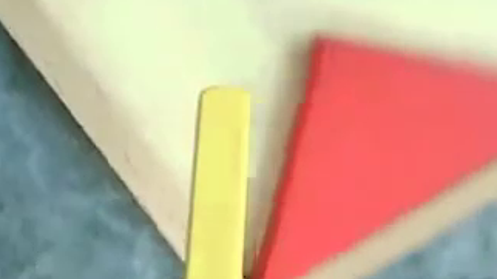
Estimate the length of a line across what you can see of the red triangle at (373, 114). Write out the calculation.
Actual size ~ 4.9 cm
Edge pixels: (327, 38), (427, 202)
Apparent size = sqrt((427 - 327)**2 + (202 - 38)**2) = 192 px
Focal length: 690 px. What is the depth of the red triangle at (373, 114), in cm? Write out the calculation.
Distance from the camera = focal length * actual size / apparent size = 690 * 4.9 / 192 = 17.6 cm
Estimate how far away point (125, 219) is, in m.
0.179
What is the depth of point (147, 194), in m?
0.171
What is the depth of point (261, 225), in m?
0.179
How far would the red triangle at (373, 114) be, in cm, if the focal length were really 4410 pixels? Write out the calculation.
Distance from the camera = focal length * actual size / apparent size = 4410 * 4.9 / 192 = 112.5 cm
